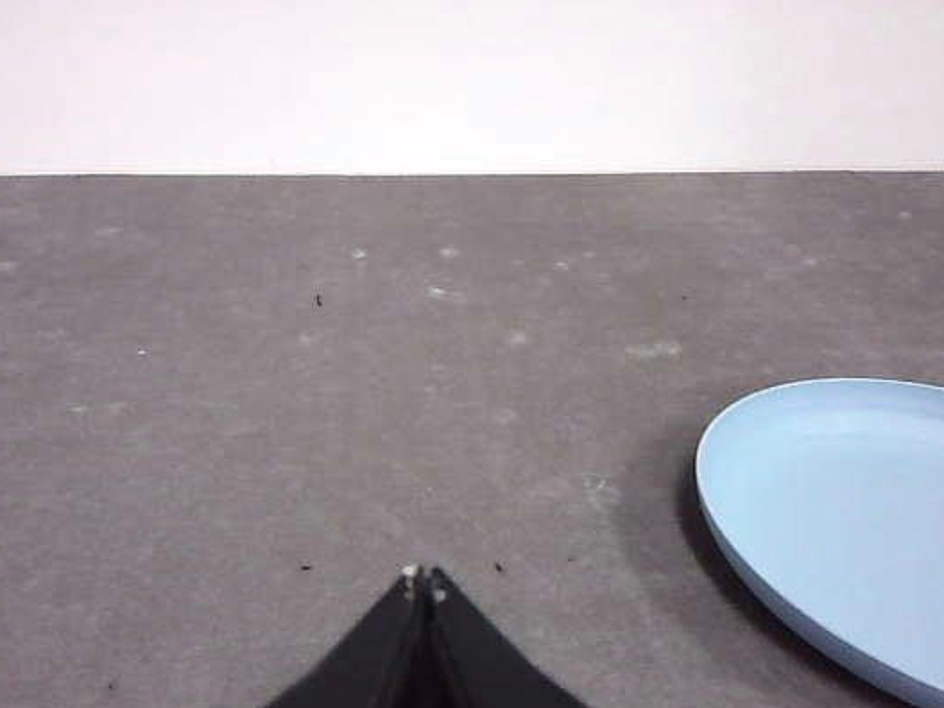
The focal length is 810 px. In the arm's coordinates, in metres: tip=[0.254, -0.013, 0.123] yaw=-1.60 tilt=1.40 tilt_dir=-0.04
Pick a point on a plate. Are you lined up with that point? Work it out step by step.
Plate: pixel (842, 484)
Where the gripper would land if it went straight down: below the image
Offset right in the image: about 0.184 m
Offset up in the image: about 0.193 m
Image right, in the arm's axes = (cos(yaw), sin(yaw)) = (cos(-1.60), sin(-1.60)) = (-0.029, -1.000)
Image up, in the arm's axes = (-sin(yaw), cos(yaw)) = (1.000, -0.029)
Move = offset right * image right + offset up * image up = 0.184 * (-0.029, -1.000) + 0.193 * (1.000, -0.029) = (0.188, -0.190) m
Goal = tip + move = (0.254, -0.013) + (0.188, -0.190) = (0.442, -0.203) m
Length of the move = sqrt(0.188^2 + (-0.190)^2) = 0.267 m
Lined up (within 0.02 m)? 0.267 >= 0.02, so no
